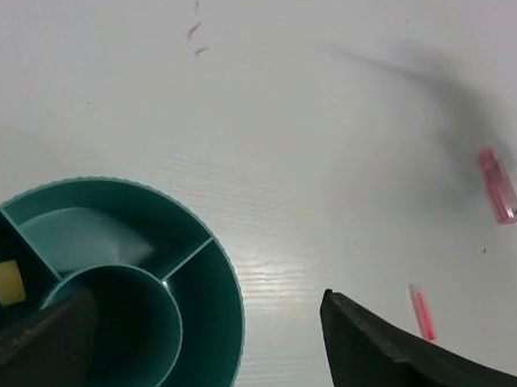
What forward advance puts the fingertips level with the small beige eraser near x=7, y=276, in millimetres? Around 54 millimetres to go.
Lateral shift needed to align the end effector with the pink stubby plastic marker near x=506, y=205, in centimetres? Probably 30.7 centimetres right.
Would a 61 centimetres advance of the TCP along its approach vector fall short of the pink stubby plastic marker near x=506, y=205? no
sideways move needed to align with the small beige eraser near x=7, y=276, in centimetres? I'd say 10.5 centimetres left.
